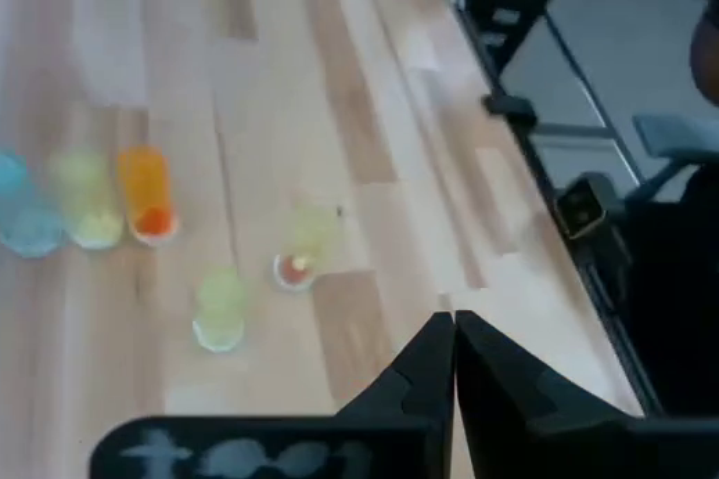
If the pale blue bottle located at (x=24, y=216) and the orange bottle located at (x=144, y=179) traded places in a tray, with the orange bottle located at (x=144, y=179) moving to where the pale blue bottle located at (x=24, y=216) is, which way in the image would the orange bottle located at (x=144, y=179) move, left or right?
Left
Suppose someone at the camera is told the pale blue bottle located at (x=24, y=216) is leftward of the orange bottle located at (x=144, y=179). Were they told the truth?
Yes
